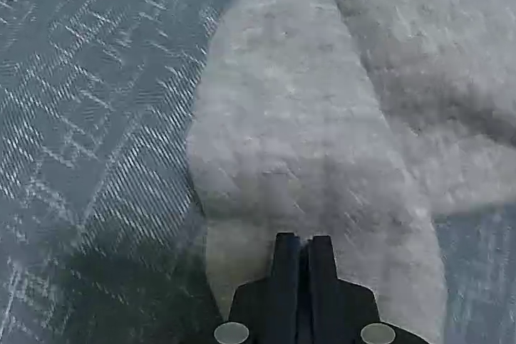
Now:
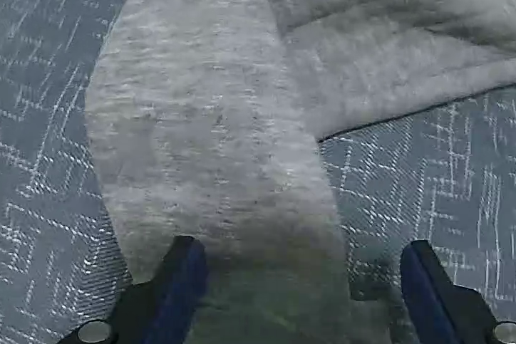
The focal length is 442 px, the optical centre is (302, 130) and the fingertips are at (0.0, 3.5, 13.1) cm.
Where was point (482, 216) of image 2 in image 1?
[506, 319]
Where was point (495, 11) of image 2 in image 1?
out of view
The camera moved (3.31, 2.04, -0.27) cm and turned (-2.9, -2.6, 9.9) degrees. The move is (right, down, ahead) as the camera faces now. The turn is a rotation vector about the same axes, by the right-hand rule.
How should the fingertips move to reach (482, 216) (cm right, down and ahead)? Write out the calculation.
In image 1: (506, 319)
Lens distortion: too large to triangulate
Depth: about 15.4 cm
Right of the camera: about 6.8 cm
Down from the camera: about 3.2 cm
Offset = (right, down, depth) - fingertips = (6.8, 3.2, 15.4) - (0.0, 3.5, 13.1) = (6.8, -0.3, 2.3) cm
If I closed now, would that point be between the fingertips? no
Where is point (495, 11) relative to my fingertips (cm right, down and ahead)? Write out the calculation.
In image 1: out of view, so can't triangulate
Depth: about 17.4 cm
Right of the camera: about 8.4 cm
Down from the camera: about -5.2 cm
Offset = (right, down, depth) - fingertips = (8.4, -5.2, 17.4) - (0.0, 3.5, 13.1) = (8.4, -8.7, 4.3) cm
If I closed now, would that point be between the fingertips? no
